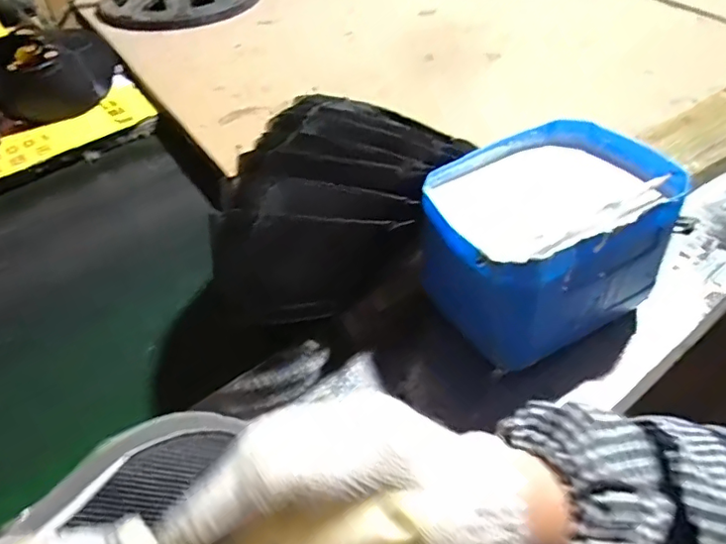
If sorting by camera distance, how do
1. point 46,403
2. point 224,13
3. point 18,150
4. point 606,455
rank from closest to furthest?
1. point 606,455
2. point 46,403
3. point 18,150
4. point 224,13

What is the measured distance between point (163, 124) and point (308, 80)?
21.1 centimetres

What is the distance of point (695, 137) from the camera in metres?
0.688

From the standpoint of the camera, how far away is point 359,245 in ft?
1.745

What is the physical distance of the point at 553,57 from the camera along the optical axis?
0.864 metres

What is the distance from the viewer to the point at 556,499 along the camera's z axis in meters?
0.230

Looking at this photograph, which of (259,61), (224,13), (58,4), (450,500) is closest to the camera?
(450,500)

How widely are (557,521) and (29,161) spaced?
0.749 meters

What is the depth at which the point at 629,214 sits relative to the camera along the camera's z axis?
1.341 feet

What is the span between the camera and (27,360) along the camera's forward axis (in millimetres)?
520

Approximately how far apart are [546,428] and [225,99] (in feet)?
2.121

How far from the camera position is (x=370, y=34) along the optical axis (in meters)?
0.901

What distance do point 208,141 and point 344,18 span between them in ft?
1.304

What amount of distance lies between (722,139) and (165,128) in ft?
2.300

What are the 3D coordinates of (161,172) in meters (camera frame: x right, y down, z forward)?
(-0.267, -0.132, 0.741)

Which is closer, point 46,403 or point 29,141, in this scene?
point 46,403

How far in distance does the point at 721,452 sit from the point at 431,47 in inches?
28.45

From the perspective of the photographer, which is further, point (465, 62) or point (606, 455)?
point (465, 62)

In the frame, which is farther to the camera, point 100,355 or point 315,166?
point 100,355

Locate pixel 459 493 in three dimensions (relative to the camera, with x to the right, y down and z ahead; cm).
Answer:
(3.6, 8.4, 21.2)

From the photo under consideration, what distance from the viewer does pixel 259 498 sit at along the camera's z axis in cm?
18.1

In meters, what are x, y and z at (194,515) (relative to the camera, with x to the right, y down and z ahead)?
(-0.056, 0.081, 0.185)

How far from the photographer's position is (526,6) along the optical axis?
0.948 metres
